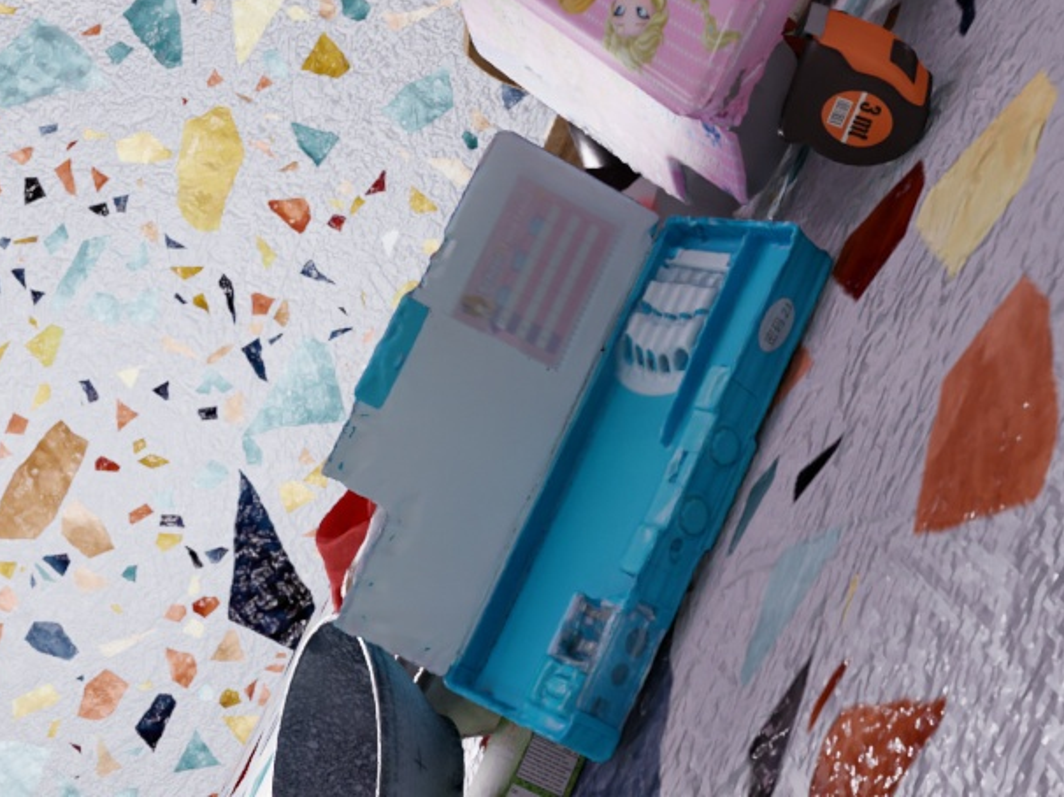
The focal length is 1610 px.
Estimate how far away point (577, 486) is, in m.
0.64
